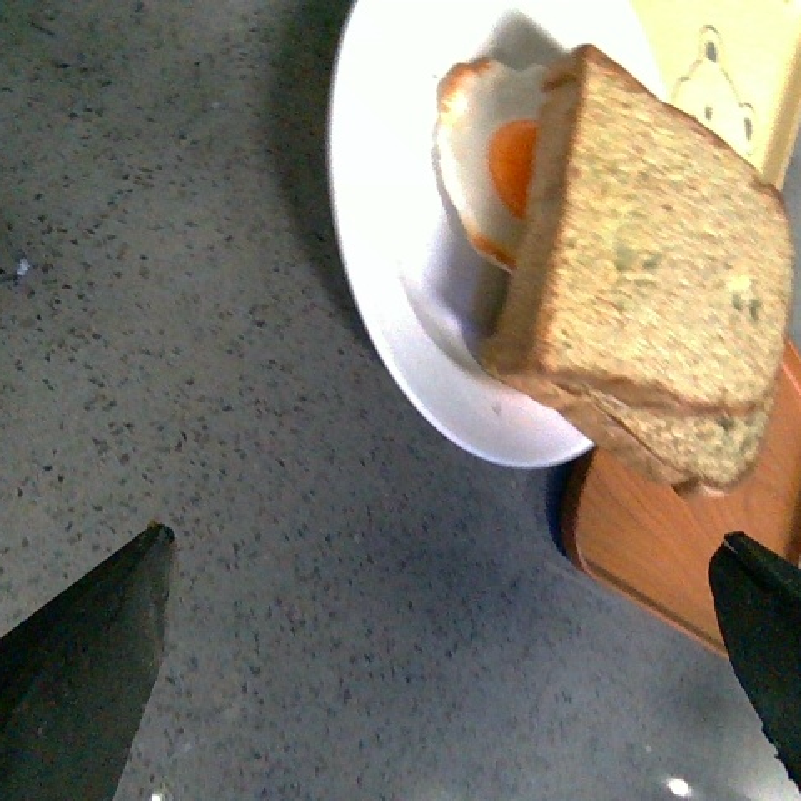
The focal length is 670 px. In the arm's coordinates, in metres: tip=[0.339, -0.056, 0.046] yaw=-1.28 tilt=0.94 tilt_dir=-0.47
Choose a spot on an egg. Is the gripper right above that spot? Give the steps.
Egg: pixel (503, 159)
Going straight down, the gripper lands at: (126, 512)
Error right in the picture ≈ 0.114 m
Error up in the picture ≈ 0.128 m
Picture right, in the arm's axes = (cos(yaw), sin(yaw)) = (cos(-1.28), sin(-1.28)) = (0.287, -0.958)
Picture up, in the arm's axes = (-sin(yaw), cos(yaw)) = (0.958, 0.287)
Move = error right * picture right + error up * picture up = 0.114 * (0.287, -0.958) + 0.128 * (0.958, 0.287) = (0.155, -0.072) m
Target = tip + move = (0.339, -0.056) + (0.155, -0.072) = (0.494, -0.128) m
Distance to move = sqrt(0.155^2 + (-0.072)^2) = 0.171 m
Lined up (within 0.02 m)? 0.171 >= 0.02, so no
